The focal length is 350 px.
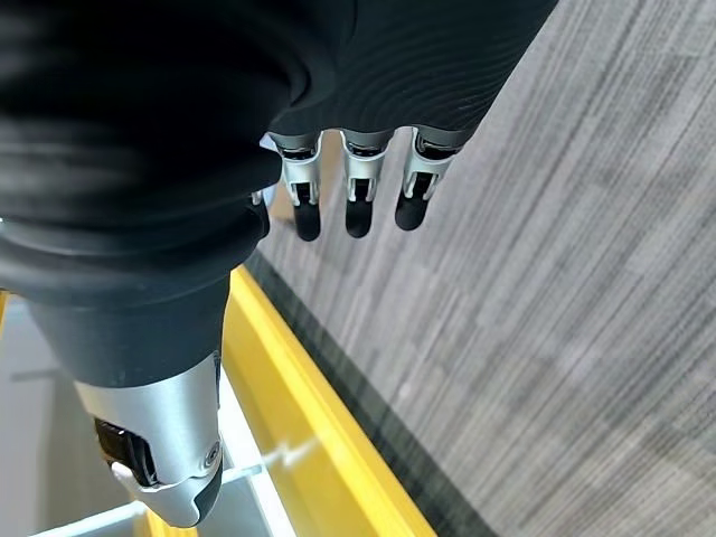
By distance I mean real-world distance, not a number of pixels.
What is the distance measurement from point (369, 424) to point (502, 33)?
840 millimetres

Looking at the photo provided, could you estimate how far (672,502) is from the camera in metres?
0.42

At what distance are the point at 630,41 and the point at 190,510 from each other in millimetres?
595

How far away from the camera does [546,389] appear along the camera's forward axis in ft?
1.71

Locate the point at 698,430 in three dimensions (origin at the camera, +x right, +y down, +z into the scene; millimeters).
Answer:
(407, 165, 396)

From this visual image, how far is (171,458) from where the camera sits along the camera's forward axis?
0.08m

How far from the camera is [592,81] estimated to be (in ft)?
1.44

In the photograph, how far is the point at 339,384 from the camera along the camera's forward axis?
89.6 cm

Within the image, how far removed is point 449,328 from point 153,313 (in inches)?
24.48

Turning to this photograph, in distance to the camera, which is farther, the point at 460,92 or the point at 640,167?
the point at 640,167

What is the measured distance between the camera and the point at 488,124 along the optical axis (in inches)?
21.33

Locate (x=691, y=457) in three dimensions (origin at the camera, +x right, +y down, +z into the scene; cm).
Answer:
(40.6, 19.9, 40.2)

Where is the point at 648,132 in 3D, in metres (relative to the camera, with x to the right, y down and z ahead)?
(0.353, -0.176, 0.404)

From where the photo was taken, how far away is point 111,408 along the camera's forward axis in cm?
7.0

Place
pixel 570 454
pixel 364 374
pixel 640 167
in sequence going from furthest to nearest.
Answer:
pixel 364 374 > pixel 570 454 > pixel 640 167

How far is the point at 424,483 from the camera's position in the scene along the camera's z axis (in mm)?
708

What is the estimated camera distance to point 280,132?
0.331ft

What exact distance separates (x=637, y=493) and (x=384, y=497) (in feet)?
1.09

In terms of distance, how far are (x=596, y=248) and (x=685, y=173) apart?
0.378 feet

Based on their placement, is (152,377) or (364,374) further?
(364,374)

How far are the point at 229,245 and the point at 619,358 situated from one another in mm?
548

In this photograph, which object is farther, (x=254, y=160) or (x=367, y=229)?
(x=367, y=229)

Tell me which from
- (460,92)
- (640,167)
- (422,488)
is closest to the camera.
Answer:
(460,92)
